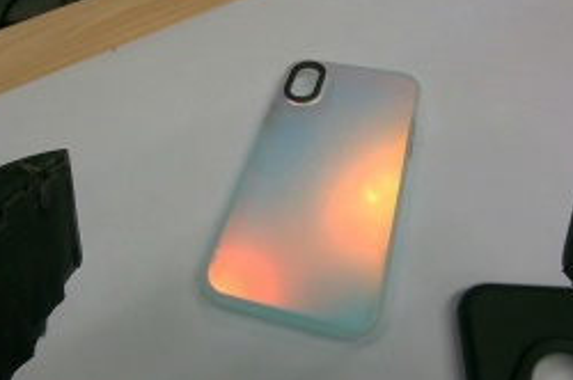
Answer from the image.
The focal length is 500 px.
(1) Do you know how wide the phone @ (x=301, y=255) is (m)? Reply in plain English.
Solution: The breadth of the phone @ (x=301, y=255) is about 0.076 m.
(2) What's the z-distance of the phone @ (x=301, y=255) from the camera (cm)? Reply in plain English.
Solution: The phone @ (x=301, y=255) appears at a camera distance of 21.9 cm.
